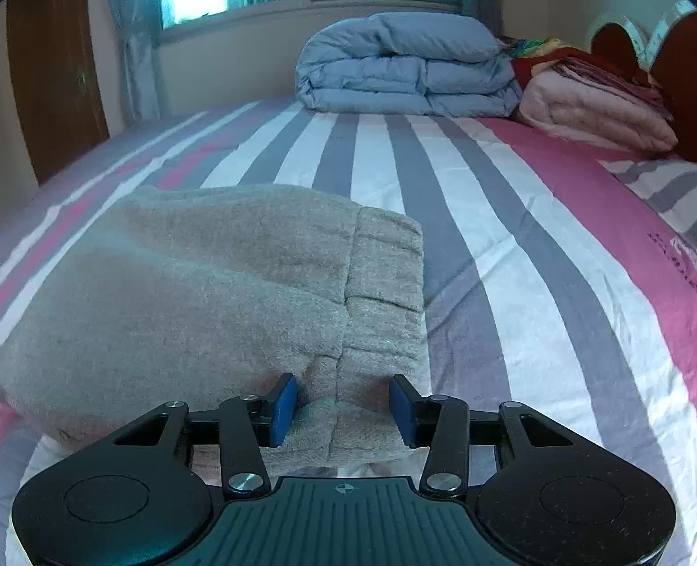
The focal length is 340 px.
Camera-to-point at [523, 56] range?
A: 0.64 m B: 0.31 m C: 1.34 m
A

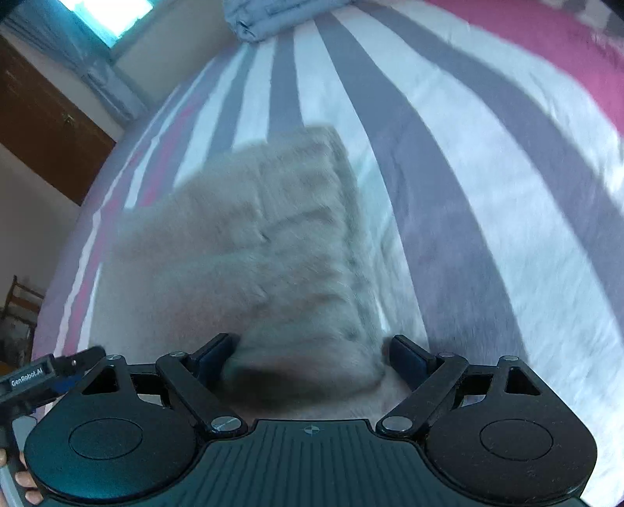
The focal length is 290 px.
Camera-to-point at [108, 214] range?
A: 2.28 m B: 1.11 m C: 0.54 m
C

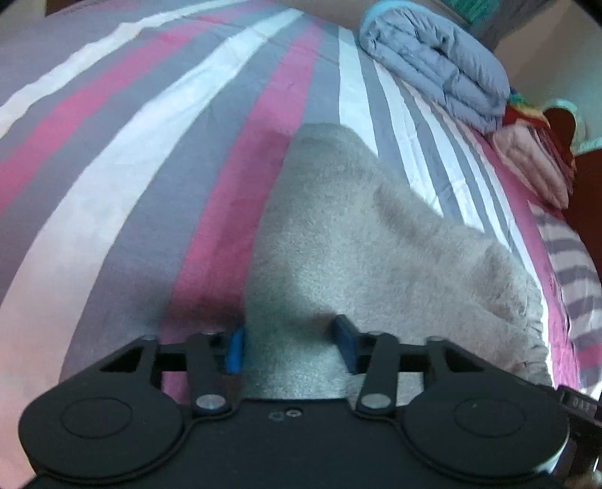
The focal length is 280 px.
Camera-to-point at [492, 76] range?
A: 1.10 m B: 0.17 m C: 0.31 m D: 0.59 m
D

